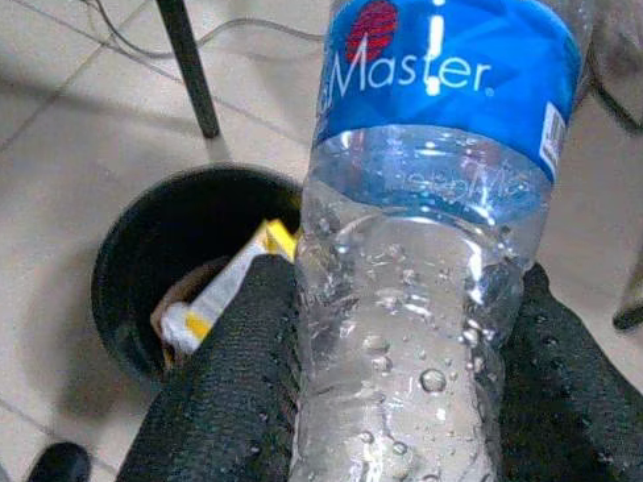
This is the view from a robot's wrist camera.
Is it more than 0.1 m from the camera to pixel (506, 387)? no
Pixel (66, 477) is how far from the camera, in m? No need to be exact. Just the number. 0.64
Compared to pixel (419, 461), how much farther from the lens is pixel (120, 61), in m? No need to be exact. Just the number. 0.85
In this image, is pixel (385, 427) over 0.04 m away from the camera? yes
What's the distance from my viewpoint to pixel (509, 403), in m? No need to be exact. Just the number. 0.08
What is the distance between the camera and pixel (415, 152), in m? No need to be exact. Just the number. 0.08
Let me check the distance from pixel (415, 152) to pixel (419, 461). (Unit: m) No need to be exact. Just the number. 0.05
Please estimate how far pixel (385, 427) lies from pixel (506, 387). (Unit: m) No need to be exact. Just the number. 0.02
